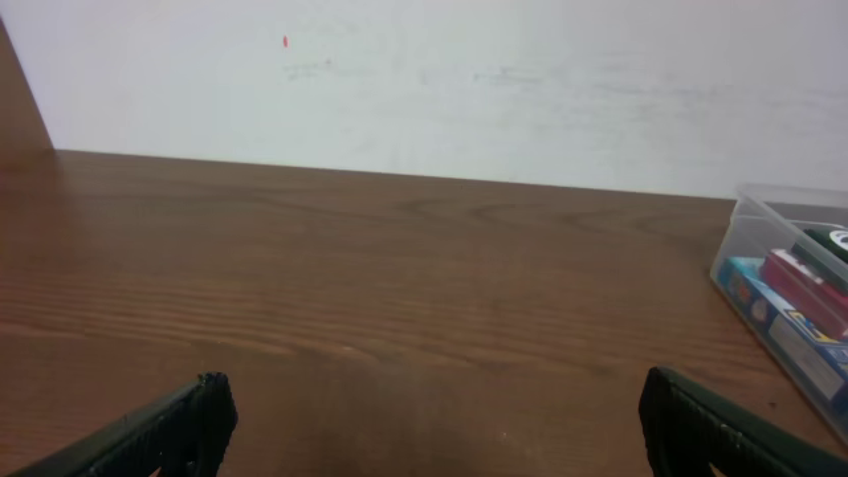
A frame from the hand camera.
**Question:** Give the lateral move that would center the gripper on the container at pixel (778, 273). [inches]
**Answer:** 11.7in right

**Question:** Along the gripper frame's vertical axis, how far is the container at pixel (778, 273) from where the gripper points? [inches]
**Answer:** 4.4in down

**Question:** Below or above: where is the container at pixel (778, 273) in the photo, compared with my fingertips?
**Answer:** above

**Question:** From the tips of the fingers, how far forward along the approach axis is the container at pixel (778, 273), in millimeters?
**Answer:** 240mm

